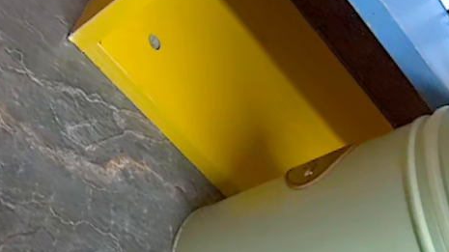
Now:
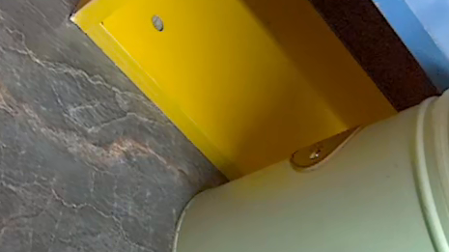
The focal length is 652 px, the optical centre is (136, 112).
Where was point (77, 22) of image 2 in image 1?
[75, 42]
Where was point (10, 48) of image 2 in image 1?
[8, 68]
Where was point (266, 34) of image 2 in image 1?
[262, 51]
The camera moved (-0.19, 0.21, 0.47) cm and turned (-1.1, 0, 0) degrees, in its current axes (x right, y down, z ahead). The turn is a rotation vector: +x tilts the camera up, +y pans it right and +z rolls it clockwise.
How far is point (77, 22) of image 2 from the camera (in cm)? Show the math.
In image 1: (75, 42)
Lens distortion: small, but non-square pixels can throw off triangulation
Estimated depth ≈ 35.1 cm
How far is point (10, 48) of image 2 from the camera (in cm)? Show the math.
In image 1: (8, 68)
Lens distortion: small
Without the rotation = (8, 68) rotated by (1.1, 0, 0) degrees = (8, 55)
Shift in y = 55 - 48 = 7 px, too small to triangulate
Estimated depth ≈ 31.4 cm
